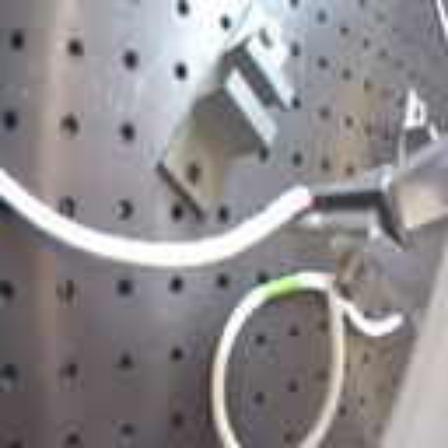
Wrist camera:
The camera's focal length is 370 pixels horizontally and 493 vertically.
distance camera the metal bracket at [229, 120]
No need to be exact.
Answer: 156 mm
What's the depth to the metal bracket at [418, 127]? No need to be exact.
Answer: 258 mm
